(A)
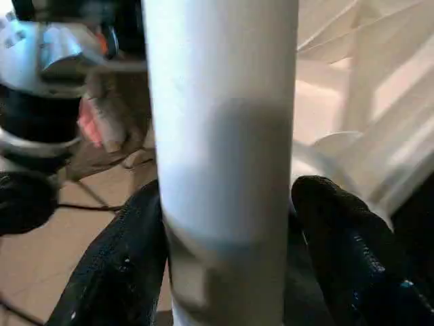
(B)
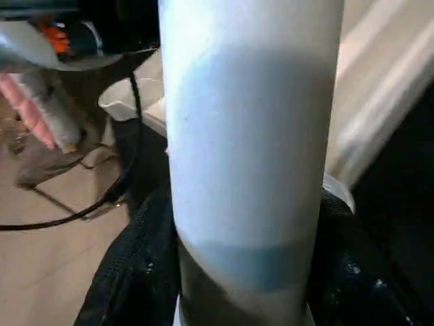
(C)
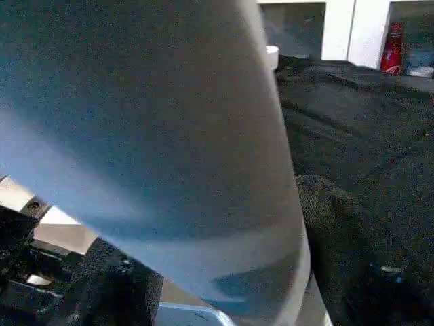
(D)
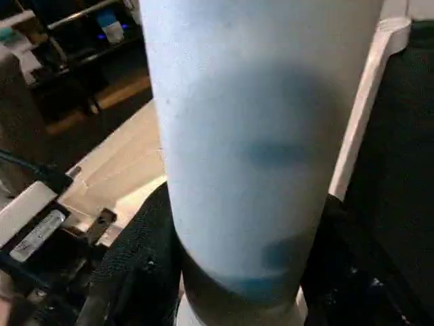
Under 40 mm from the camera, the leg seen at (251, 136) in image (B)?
no
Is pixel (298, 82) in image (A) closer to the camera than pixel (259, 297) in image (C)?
no
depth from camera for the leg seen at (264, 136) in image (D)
48 mm
